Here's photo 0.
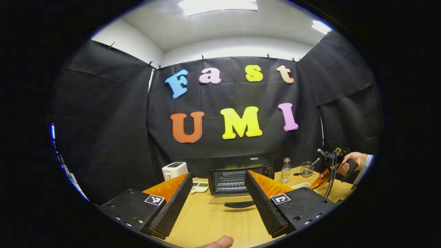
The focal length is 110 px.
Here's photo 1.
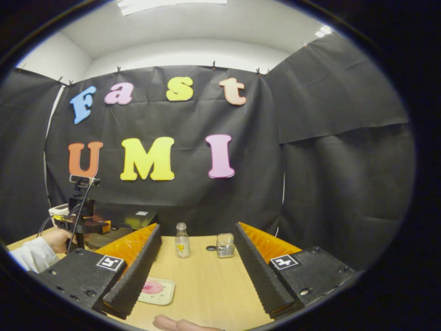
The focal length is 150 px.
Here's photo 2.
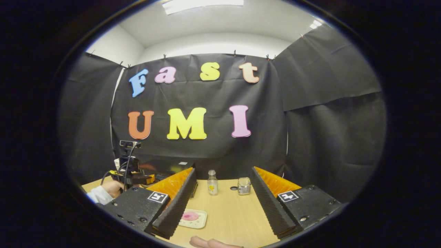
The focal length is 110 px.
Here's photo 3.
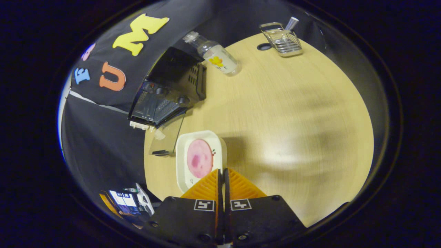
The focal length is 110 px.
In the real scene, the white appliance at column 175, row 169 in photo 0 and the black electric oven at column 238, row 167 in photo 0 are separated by 0.372 m, point to point.
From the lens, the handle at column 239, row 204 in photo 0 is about 0.379 m away.
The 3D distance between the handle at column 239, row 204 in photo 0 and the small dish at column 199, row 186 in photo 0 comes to 0.301 m.
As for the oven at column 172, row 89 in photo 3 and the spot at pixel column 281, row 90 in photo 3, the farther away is the oven at column 172, row 89 in photo 3.
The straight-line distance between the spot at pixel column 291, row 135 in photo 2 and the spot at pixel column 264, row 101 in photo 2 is 0.437 m.
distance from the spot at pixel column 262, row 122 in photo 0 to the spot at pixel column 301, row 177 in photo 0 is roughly 0.570 m
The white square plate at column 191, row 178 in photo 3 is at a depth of 0.182 m.
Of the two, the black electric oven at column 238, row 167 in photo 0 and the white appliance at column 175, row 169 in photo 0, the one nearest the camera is the black electric oven.
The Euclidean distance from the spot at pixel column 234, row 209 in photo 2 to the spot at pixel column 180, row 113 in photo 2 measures 0.887 m.
